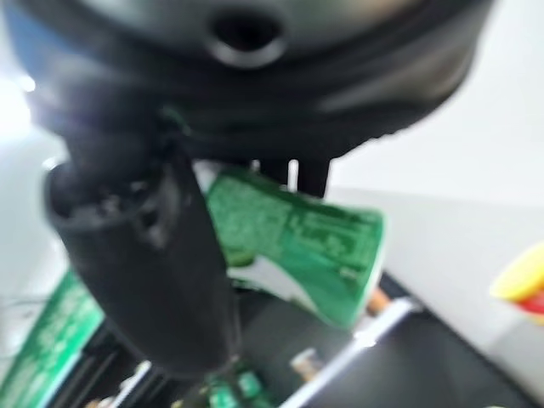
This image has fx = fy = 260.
* **camera-to-spot at pixel (181, 212) distance:** 56mm.
* **the spot at pixel (120, 305)–the spot at pixel (315, 204) distance:** 67mm.
* **camera range to the spot at pixel (120, 305):** 57mm.
